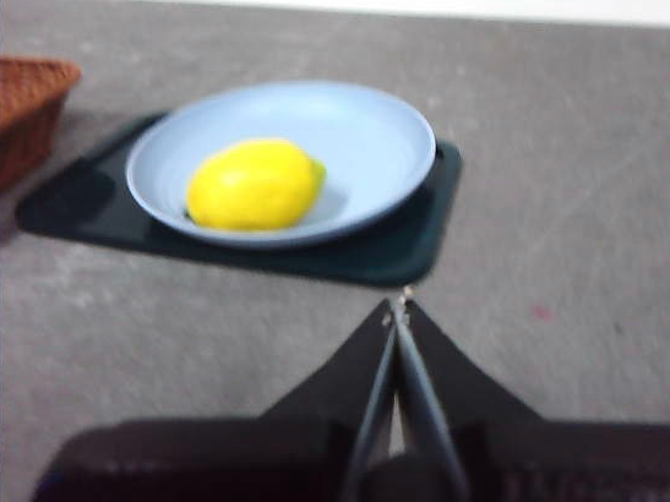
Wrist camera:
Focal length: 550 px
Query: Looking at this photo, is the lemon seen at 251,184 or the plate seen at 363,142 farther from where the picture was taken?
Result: plate
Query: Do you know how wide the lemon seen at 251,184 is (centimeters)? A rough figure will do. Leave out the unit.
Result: 7
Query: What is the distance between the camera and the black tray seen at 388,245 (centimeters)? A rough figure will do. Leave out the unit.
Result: 33
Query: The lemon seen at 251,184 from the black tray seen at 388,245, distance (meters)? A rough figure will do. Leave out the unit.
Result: 0.09
